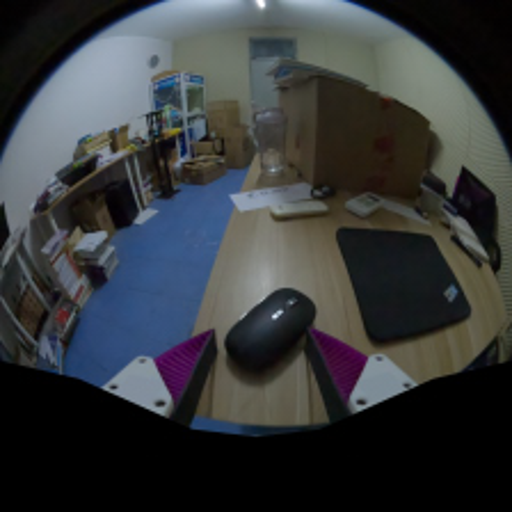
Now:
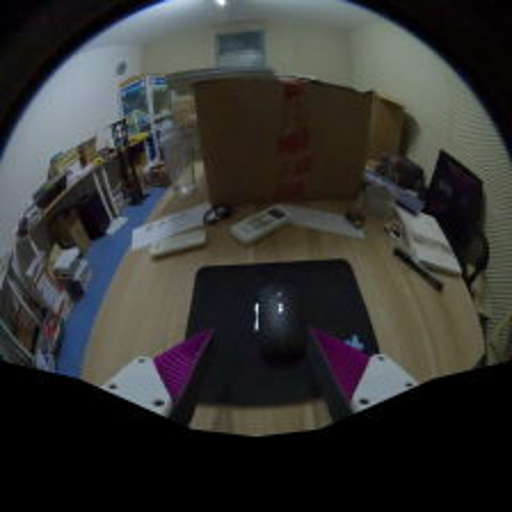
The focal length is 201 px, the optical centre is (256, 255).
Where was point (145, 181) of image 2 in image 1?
[175, 176]
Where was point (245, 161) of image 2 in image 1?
[350, 150]
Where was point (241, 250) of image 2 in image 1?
[359, 221]
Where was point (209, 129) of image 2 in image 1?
[326, 115]
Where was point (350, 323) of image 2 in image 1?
[447, 275]
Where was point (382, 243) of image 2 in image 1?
[443, 231]
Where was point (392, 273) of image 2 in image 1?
[453, 251]
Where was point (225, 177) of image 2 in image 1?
[331, 160]
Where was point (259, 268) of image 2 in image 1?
[384, 234]
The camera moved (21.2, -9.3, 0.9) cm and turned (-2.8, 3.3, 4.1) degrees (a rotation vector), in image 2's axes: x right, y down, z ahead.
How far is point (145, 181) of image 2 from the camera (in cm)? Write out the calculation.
In image 1: (175, 176)
Lens distortion: too large to triangulate
Depth by eye ≈ 247.1 cm
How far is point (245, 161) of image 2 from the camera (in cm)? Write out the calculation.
In image 1: (350, 150)
Lens distortion: too large to triangulate
Depth by eye ≈ 39.7 cm
